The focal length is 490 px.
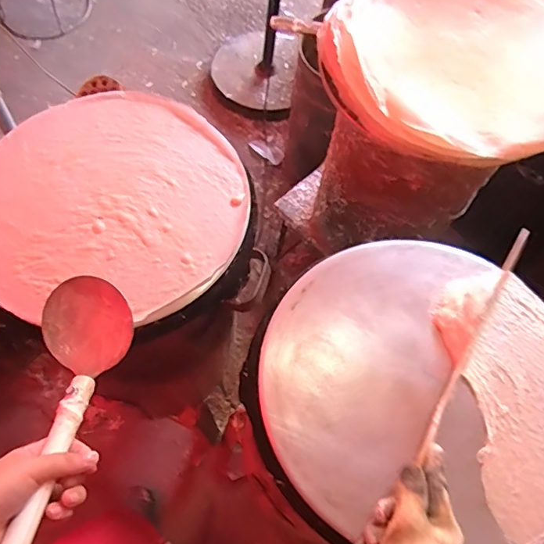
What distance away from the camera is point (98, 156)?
0.68 m

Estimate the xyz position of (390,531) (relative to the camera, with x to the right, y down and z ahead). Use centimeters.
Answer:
(10.2, 22.7, 42.4)

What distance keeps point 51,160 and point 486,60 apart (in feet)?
2.03

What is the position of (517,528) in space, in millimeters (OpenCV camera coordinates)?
(247, 262, 507)

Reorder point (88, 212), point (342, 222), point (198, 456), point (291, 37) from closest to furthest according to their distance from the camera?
point (88, 212), point (342, 222), point (198, 456), point (291, 37)

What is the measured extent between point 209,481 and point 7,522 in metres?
0.97

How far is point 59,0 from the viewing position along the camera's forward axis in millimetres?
1895

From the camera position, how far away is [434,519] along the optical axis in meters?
0.44

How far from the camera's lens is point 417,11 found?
80.1cm

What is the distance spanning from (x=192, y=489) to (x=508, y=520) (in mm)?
899

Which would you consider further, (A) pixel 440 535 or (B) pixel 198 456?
(B) pixel 198 456

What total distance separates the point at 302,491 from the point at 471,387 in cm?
22.2

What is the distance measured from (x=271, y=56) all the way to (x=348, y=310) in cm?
146.9

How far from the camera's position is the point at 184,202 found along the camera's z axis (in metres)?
0.65

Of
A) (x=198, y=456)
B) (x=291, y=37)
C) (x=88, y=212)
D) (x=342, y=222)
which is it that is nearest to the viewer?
(x=88, y=212)

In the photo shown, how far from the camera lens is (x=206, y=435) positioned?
126.5 cm

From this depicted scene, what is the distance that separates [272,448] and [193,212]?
31.4cm

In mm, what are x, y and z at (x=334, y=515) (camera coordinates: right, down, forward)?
(64, 253, 499)

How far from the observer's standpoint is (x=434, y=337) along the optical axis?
1.939ft

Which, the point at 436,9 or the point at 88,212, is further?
the point at 436,9

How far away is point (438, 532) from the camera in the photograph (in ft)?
1.38

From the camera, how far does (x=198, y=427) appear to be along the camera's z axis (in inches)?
49.87

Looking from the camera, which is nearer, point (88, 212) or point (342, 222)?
point (88, 212)
